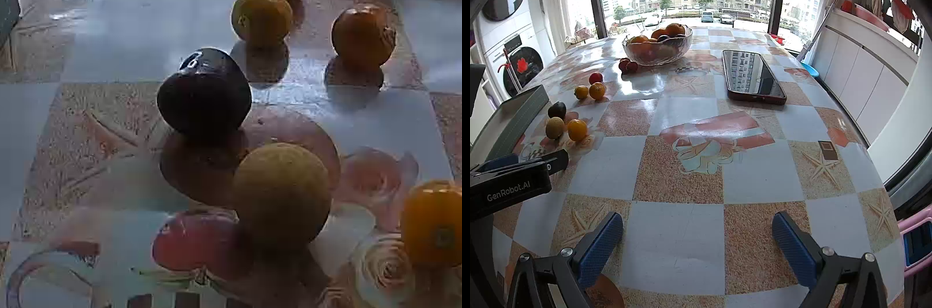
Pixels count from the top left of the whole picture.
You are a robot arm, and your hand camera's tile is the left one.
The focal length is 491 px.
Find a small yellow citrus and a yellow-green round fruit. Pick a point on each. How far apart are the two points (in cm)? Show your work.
Small yellow citrus: at (261, 18), depth ≈ 16.3 cm
Yellow-green round fruit: at (282, 196), depth ≈ 11.5 cm
Offset in the image plane ≈ 6.0 cm
Depth offset = 16.3 - 11.5 = 4.8 cm
Distance = √(offset in the image plane² + depth offset²) = √(6.0² + 4.8²) = 7.7 cm
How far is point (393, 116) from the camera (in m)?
0.156
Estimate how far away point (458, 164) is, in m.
0.145
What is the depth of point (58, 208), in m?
0.135
